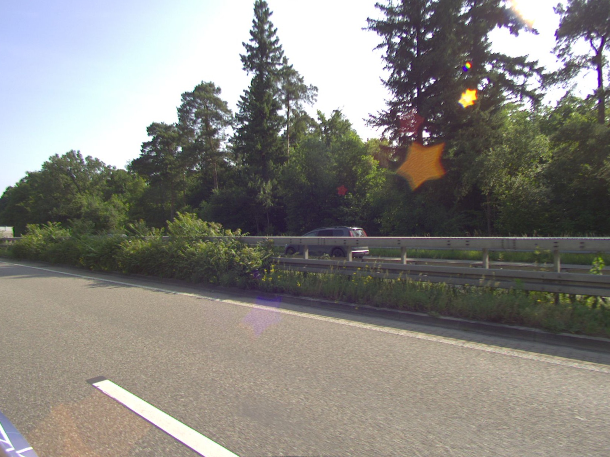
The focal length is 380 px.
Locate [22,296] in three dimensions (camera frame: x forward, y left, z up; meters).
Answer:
(9.20, 6.96, -1.62)

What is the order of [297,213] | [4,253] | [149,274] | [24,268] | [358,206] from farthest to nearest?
[297,213] → [358,206] → [4,253] → [24,268] → [149,274]

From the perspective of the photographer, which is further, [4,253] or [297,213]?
[297,213]

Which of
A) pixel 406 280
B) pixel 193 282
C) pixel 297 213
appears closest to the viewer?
pixel 406 280

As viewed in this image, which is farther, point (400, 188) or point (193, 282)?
point (400, 188)

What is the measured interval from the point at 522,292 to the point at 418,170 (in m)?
30.6

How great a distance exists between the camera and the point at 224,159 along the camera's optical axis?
54.8 metres

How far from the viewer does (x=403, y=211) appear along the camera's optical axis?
32.8 metres

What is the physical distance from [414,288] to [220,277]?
525 centimetres

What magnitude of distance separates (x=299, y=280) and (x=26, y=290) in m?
7.62

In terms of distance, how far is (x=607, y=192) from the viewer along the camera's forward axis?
1021 inches

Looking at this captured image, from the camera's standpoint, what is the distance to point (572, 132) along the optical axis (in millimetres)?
25072

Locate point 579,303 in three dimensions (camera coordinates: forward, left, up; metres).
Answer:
(5.62, -3.97, -1.05)

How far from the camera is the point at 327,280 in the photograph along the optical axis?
27.2 feet

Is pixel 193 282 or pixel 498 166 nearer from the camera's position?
pixel 193 282

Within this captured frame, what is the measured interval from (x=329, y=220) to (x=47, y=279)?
28.1 m

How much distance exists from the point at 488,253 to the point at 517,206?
24.3 metres

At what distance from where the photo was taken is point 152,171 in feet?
229

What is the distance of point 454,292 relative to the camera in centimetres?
697

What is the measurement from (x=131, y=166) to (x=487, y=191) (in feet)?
196

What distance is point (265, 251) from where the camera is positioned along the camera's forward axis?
33.1 feet

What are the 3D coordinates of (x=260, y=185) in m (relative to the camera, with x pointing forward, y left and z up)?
(47.08, 5.47, 5.24)

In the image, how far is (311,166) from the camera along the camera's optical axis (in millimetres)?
39196
